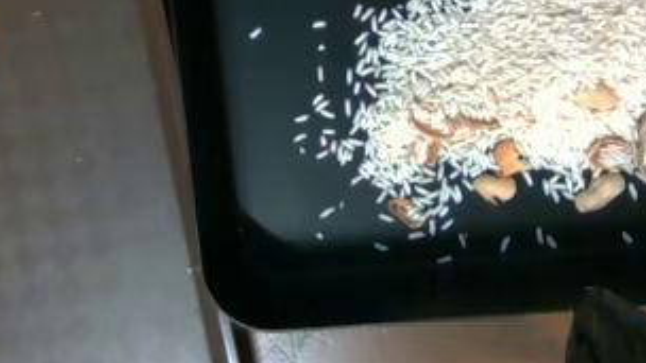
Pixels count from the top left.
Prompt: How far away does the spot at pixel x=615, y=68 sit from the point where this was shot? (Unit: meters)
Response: 0.281 m.

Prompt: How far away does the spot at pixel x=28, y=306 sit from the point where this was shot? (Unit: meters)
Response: 0.303 m.

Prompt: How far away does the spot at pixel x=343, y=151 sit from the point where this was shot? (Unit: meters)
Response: 0.290 m.

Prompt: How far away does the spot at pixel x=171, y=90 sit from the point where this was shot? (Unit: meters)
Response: 0.288 m.

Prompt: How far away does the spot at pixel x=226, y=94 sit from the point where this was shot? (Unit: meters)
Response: 0.288 m.

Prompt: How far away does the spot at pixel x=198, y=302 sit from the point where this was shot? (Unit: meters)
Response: 0.301 m.

